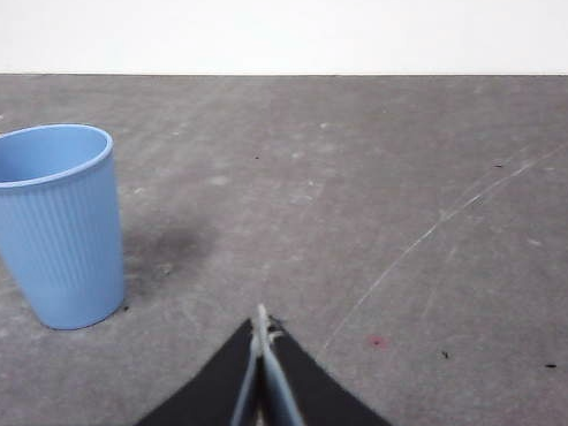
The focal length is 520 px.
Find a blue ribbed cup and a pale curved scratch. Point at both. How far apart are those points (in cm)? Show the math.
Blue ribbed cup: pixel (40, 185), depth ≈ 25.4 cm
Pale curved scratch: pixel (530, 164), depth ≈ 46.2 cm
Gap in the image plane ≈ 34.8 cm
Depth gap = 46.2 - 25.4 = 20.8 cm
Distance = √(gap in the image plane² + depth gap²) = √(34.8² + 20.8²) = 40.5 cm
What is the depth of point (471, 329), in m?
0.298
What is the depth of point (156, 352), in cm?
29.8
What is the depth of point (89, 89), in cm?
74.0
